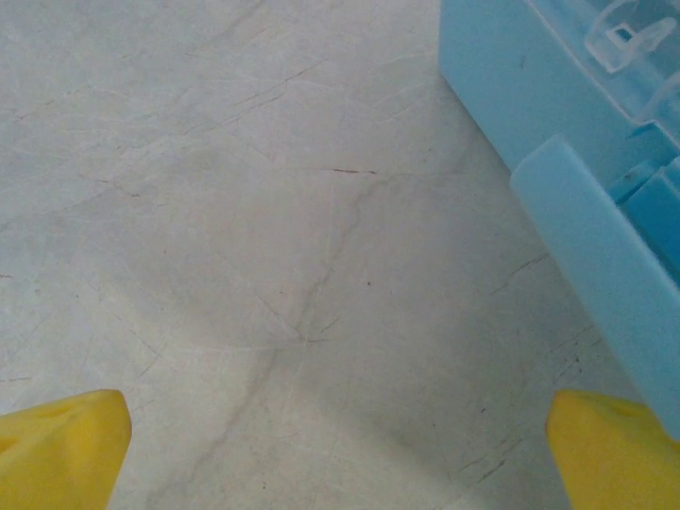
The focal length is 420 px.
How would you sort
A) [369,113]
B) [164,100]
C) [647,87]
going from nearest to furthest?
[647,87]
[369,113]
[164,100]

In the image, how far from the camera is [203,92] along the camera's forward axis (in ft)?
0.639

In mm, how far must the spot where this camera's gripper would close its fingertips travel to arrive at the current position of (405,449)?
47

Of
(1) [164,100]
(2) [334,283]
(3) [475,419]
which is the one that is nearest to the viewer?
(3) [475,419]

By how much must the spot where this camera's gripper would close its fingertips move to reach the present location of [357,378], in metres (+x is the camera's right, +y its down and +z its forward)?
(0.007, 0.005, 0.044)

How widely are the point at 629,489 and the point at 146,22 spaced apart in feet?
0.881

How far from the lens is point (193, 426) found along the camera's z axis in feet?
0.457

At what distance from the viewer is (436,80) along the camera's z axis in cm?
17.7

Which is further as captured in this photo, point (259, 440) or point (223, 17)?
point (223, 17)

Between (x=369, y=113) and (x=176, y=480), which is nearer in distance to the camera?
(x=176, y=480)

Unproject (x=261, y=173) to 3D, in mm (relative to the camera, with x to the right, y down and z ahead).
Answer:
(-30, -34, 173)

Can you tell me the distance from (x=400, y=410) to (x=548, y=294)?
0.062 metres

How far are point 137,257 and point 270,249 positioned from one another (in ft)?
0.182

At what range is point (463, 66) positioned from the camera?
15.0cm

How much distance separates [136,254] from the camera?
16.8cm

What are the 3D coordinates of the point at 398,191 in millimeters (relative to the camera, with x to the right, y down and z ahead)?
(25, -25, 160)

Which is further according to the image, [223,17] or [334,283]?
[223,17]

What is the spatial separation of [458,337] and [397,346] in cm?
2.0

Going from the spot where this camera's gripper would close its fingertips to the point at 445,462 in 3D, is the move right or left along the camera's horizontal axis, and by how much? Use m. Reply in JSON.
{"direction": "right", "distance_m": 0.033}

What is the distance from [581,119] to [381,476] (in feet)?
0.365

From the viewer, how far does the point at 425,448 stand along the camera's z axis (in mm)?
126

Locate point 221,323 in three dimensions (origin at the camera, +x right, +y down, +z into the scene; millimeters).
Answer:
(-41, 24, 151)

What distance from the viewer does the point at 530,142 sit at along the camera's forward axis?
126mm

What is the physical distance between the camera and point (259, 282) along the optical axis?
155 mm

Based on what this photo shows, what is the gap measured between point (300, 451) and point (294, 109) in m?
0.136

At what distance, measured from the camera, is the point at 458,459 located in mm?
124

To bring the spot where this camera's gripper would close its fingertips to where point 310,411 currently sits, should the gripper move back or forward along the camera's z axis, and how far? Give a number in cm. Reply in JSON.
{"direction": "forward", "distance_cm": 4.3}
